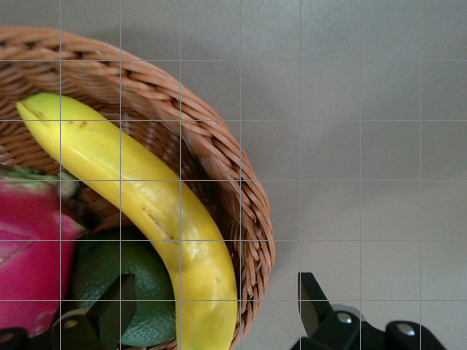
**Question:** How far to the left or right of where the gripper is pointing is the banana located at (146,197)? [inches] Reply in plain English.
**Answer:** Compared with the fingertips, the banana located at (146,197) sits off to the side by 1.4 inches to the left.

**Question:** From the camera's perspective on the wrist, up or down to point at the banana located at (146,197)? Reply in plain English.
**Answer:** As shown by the wrist cam, the gripper reaches the banana located at (146,197) in aim by moving up.

